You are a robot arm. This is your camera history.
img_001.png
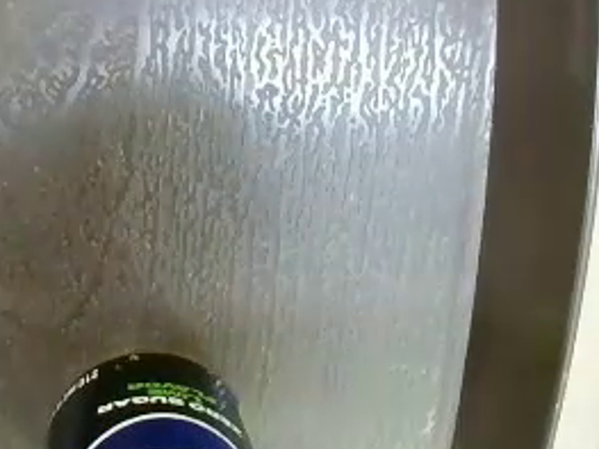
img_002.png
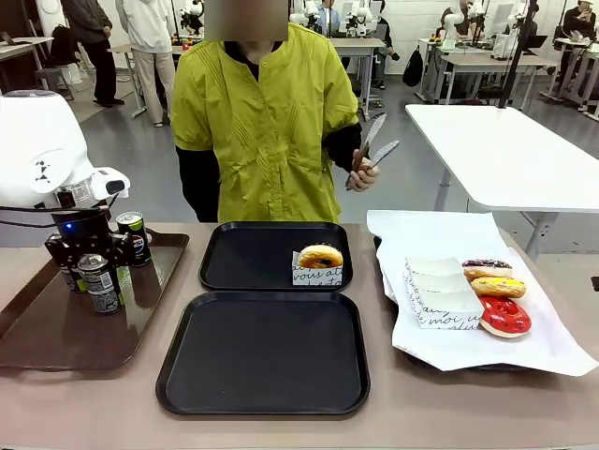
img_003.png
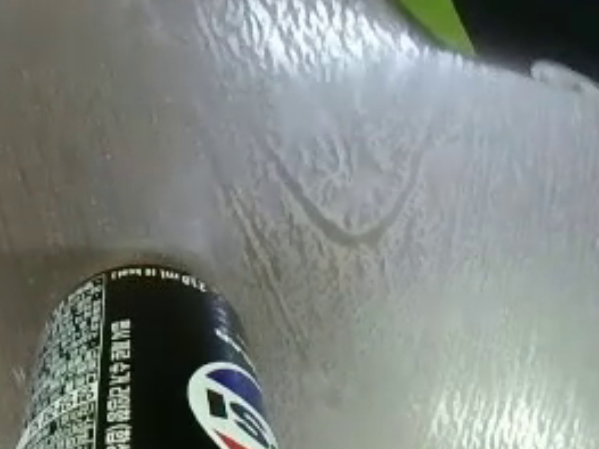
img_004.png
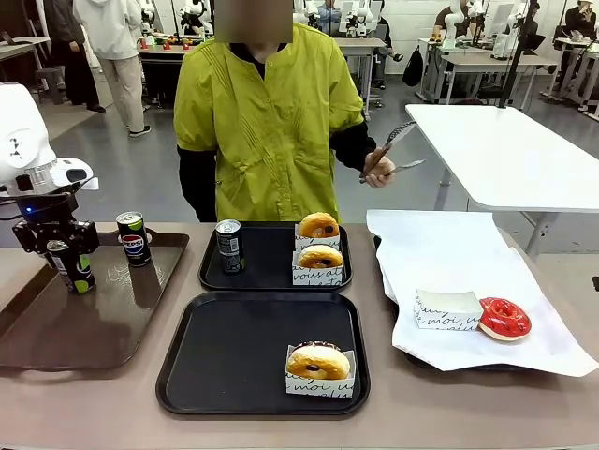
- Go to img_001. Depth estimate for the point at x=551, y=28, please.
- Close to 19.3 cm.
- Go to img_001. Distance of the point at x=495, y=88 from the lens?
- Maybe 20.4 cm.
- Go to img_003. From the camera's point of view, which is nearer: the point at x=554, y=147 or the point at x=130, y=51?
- The point at x=130, y=51 sits closer.
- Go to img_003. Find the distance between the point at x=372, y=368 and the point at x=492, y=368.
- About 3.7 cm.
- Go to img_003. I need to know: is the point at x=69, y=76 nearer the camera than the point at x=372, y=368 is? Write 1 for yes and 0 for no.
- 1
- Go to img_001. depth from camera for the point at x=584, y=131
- It's roughly 18.8 cm from the lens.
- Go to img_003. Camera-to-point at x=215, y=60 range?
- Roughly 18.3 cm from the viewpoint.
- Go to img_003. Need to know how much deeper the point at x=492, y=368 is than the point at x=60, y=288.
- Looks like 3.5 cm.
